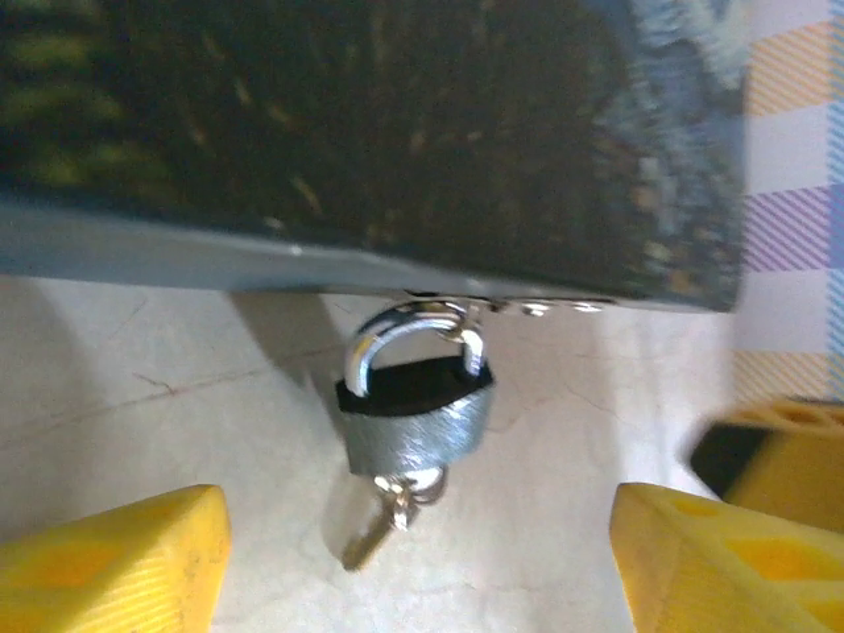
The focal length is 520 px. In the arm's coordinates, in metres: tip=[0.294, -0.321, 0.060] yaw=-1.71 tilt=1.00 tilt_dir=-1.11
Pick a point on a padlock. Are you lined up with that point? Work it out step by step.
Padlock: at (416, 410)
Where the gripper would land, going straight down: (288, 481)
Error right in the picture ~ 0.006 m
Error up in the picture ~ 0.017 m
Picture right, in the arm's axes = (cos(yaw), sin(yaw)) = (cos(-1.71), sin(-1.71)) = (-0.139, -0.990)
Picture up, in the arm's axes = (-sin(yaw), cos(yaw)) = (0.990, -0.139)
Move = error right * picture right + error up * picture up = 0.006 * (-0.139, -0.990) + 0.017 * (0.990, -0.139) = (0.016, -0.008) m
New position = tip + move = (0.294, -0.321) + (0.016, -0.008) = (0.310, -0.329) m
Distance to move = sqrt(0.016**2 + (-0.008)**2) = 0.018 m
Lined up (within 0.02 m)? 0.018 < 0.02, so yes
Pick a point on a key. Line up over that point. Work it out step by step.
Key: at (371, 543)
Where the gripper would land, going straight down: (288, 481)
Error right in the picture ~ 0.026 m
Error up in the picture ~ -0.023 m
Picture right, in the arm's axes = (cos(yaw), sin(yaw)) = (cos(-1.71), sin(-1.71)) = (-0.139, -0.990)
Picture up, in the arm's axes = (-sin(yaw), cos(yaw)) = (0.990, -0.139)
Move = error right * picture right + error up * picture up = 0.026 * (-0.139, -0.990) + (-0.023) * (0.990, -0.139) = (-0.026, -0.023) m
New position = tip + move = (0.294, -0.321) + (-0.026, -0.023) = (0.268, -0.344) m
Distance to move = sqrt((-0.026)**2 + (-0.023)**2) = 0.035 m
Lined up before the move (within 0.02 m)? 0.035 >= 0.02, so no
